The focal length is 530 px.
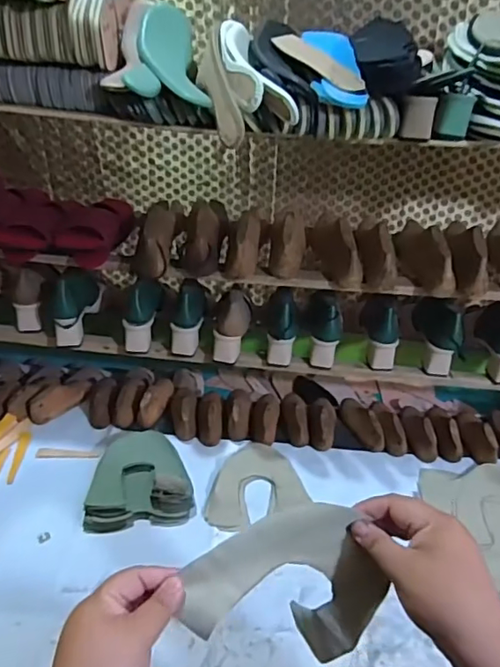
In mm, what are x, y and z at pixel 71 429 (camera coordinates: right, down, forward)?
(-348, 188, 1044)

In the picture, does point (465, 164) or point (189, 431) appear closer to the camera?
point (189, 431)

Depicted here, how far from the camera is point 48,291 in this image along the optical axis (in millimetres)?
1087

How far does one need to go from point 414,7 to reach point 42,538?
113.8 cm

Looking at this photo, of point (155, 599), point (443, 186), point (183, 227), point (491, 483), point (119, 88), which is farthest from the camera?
point (443, 186)

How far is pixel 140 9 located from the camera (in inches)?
33.47

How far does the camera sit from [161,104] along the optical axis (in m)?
0.78

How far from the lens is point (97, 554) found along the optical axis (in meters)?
0.81

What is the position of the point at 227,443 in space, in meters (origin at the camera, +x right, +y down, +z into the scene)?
(-0.043, 0.210, 1.022)

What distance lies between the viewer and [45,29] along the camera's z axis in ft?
2.46

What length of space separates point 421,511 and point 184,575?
19.4 centimetres

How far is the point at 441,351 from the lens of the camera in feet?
3.39

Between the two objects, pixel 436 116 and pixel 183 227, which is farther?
pixel 183 227

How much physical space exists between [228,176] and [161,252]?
1.235 ft

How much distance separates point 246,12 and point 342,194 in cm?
41.4

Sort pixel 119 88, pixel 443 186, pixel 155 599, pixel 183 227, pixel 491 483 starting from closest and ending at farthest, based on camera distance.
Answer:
pixel 155 599
pixel 119 88
pixel 491 483
pixel 183 227
pixel 443 186

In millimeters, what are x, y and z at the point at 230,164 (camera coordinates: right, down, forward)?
(-45, -381, 1201)

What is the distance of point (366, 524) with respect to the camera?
0.43 meters

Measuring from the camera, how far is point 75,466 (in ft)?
3.17

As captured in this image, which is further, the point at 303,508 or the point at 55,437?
the point at 55,437

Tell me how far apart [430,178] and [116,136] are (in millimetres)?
701

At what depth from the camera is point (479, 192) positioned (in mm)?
1180

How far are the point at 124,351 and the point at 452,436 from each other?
2.156 feet
